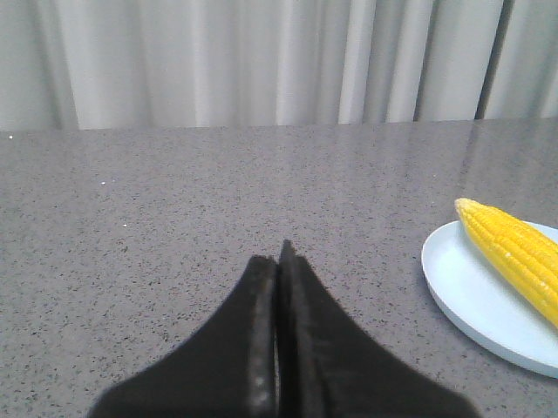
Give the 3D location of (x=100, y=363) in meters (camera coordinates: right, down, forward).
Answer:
(-0.122, 0.118, 0.293)

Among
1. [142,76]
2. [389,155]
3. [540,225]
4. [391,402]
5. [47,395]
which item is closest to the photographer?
[391,402]

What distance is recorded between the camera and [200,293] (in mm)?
354

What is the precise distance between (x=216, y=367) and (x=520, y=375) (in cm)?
30.2

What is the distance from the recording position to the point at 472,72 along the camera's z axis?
717 mm

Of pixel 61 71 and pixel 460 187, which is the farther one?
pixel 61 71

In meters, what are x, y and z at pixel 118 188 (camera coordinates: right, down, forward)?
(-0.191, -0.001, 0.507)

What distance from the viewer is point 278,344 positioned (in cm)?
10.3

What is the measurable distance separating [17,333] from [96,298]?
0.189 ft

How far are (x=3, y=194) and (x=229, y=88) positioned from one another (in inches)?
13.53

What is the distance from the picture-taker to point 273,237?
425 mm

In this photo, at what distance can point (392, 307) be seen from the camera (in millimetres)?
344

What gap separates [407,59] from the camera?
687mm

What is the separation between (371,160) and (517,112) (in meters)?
0.362

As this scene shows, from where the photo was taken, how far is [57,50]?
2.053ft

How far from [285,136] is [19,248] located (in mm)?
389

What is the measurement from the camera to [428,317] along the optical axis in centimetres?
33.6

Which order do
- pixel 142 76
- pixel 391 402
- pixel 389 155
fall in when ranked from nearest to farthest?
pixel 391 402, pixel 389 155, pixel 142 76

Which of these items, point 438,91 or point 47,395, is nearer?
point 47,395

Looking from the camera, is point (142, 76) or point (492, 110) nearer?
point (142, 76)

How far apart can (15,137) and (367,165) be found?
51.1 cm

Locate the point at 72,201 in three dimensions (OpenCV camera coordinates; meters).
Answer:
(-0.230, 0.013, 0.479)

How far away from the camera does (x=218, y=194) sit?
497 millimetres
